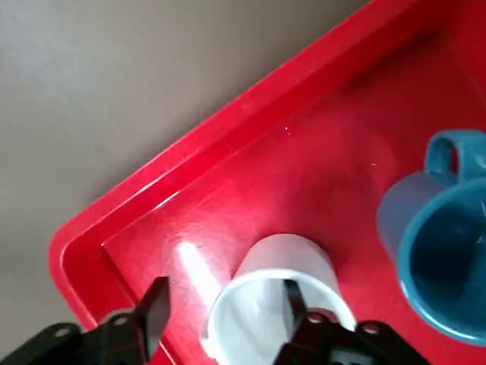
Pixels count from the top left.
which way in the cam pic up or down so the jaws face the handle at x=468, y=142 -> In the camera picture, the vertical way to aim at the handle at x=468, y=142 is up.
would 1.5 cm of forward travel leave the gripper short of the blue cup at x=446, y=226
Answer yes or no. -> Yes
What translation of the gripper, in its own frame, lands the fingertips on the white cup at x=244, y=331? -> The TCP reaches the white cup at x=244, y=331 after a tool-frame translation of 0.8 cm to the right, 4.4 cm down and 2.9 cm forward.
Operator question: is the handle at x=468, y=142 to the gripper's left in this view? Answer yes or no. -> No
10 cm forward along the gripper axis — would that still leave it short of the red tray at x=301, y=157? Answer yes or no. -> No
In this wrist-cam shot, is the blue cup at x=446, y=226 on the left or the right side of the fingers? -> Aligning the TCP with the blue cup at x=446, y=226 requires a shift to the right.
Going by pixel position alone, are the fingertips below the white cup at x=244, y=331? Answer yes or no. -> No.
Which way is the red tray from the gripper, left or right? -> The red tray is positioned to the gripper's right.
